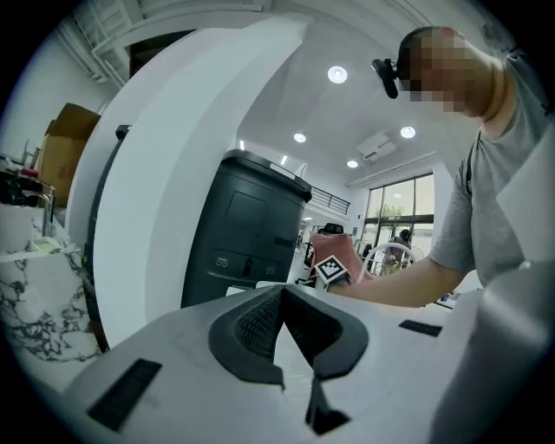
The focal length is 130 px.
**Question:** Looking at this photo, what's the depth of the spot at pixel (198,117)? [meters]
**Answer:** Roughly 0.22 m from the viewpoint.

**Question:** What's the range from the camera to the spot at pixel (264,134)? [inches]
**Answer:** The camera is 243 in from the spot at pixel (264,134).

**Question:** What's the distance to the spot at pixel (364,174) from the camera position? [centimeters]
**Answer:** Roughly 641 cm.

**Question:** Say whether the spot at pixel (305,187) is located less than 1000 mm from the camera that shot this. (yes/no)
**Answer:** yes

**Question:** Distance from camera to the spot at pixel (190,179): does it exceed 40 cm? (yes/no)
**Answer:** no

